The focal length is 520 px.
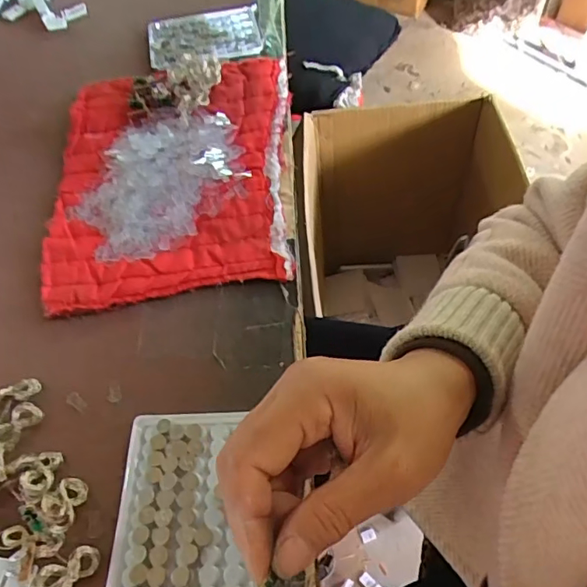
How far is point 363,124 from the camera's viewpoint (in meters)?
0.908

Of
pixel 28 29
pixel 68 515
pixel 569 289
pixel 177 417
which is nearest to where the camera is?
pixel 569 289

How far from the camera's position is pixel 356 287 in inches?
45.95

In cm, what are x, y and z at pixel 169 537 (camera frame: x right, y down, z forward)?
(-7.9, 15.6, 32.3)

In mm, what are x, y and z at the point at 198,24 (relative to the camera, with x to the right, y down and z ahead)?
(-115, -325, 658)

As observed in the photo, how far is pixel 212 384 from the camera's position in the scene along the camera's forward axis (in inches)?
15.09

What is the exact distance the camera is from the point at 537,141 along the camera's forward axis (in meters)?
1.574

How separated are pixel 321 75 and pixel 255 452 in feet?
2.893

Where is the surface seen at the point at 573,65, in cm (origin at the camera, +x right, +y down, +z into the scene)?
(91.7, -74.3, 171.9)

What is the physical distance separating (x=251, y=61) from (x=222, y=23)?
0.309 feet

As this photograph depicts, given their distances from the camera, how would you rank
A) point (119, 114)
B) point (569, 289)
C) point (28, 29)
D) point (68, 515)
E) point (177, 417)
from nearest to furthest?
point (569, 289), point (68, 515), point (177, 417), point (119, 114), point (28, 29)

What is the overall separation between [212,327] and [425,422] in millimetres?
244

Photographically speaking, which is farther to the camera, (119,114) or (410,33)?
(410,33)

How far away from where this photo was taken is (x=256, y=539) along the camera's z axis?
0.187m

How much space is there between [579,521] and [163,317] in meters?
0.332

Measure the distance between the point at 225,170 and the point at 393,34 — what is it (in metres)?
0.786

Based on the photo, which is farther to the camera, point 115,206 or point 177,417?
point 115,206

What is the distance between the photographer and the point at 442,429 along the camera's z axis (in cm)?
21.3

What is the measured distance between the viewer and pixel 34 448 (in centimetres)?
37.6

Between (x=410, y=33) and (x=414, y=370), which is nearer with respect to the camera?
(x=414, y=370)

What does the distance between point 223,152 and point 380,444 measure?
38.2 centimetres

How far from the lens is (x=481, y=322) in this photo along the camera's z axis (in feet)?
0.875

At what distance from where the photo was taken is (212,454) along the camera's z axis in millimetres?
359
